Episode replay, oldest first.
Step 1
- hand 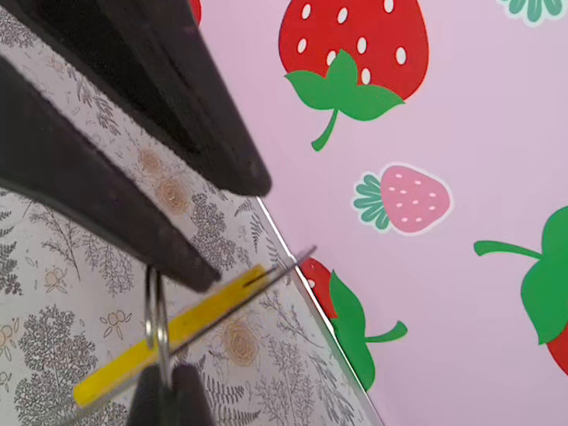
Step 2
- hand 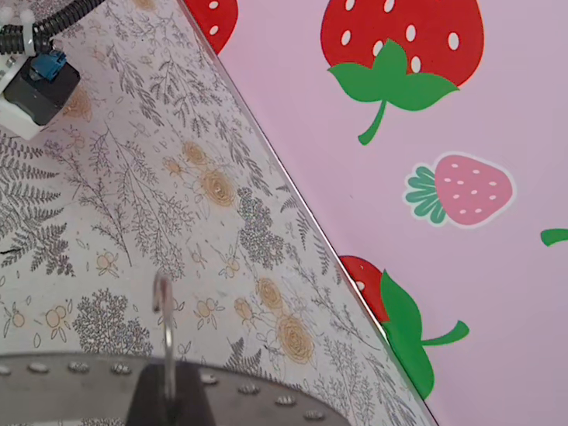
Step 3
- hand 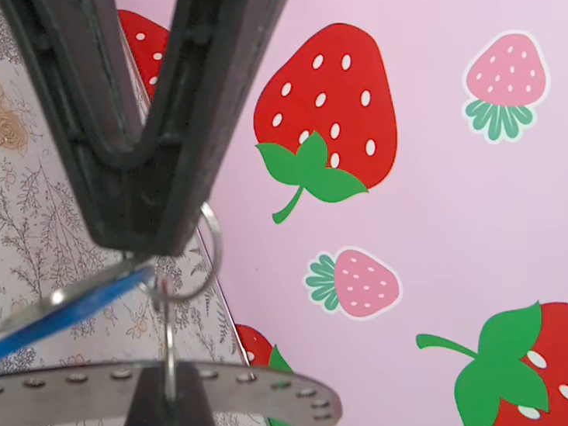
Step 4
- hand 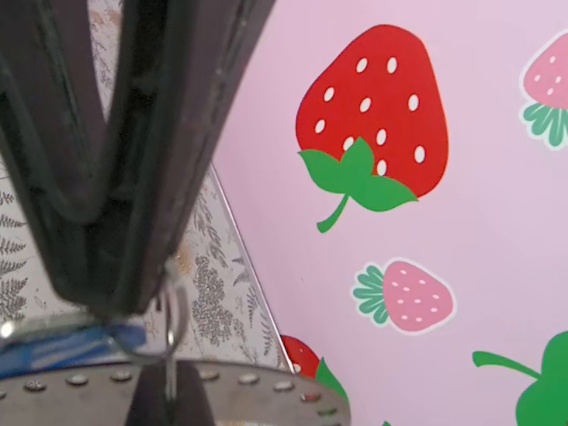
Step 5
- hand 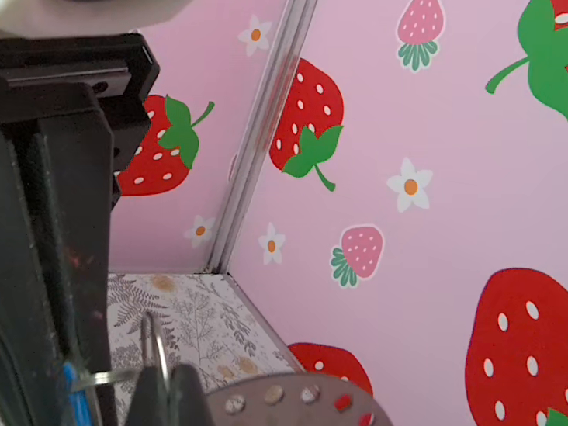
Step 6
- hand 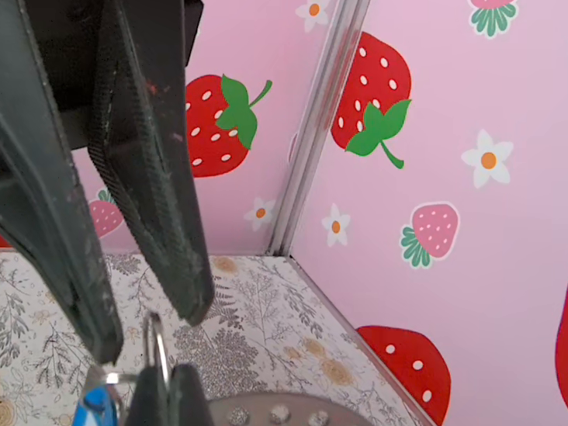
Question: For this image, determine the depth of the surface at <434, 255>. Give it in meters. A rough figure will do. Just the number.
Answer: 0.74

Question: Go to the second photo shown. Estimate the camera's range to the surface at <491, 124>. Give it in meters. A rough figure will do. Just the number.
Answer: 0.54

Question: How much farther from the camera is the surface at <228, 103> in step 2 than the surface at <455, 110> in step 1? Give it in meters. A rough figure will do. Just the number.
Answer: 0.10

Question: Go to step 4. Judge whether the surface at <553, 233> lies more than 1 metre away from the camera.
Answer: No.

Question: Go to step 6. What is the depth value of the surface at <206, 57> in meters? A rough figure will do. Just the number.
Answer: 0.76

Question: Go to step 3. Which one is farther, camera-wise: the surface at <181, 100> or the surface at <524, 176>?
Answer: surface at <524, 176>

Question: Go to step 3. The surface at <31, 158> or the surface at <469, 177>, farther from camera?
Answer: surface at <469, 177>

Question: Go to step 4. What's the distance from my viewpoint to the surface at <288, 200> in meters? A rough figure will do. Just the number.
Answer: 0.65

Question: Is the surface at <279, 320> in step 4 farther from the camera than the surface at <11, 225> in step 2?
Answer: Yes.

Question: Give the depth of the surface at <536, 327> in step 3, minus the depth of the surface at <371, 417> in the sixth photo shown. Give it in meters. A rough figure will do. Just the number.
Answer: -0.13

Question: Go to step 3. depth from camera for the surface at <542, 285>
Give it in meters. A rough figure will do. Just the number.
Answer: 0.55

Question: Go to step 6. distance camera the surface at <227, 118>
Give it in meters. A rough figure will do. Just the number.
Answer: 0.82

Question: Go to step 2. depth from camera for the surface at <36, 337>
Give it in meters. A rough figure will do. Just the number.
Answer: 0.34

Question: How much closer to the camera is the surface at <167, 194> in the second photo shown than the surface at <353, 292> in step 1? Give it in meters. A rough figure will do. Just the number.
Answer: 0.15

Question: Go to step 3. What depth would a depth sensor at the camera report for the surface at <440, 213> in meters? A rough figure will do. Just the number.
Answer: 0.58

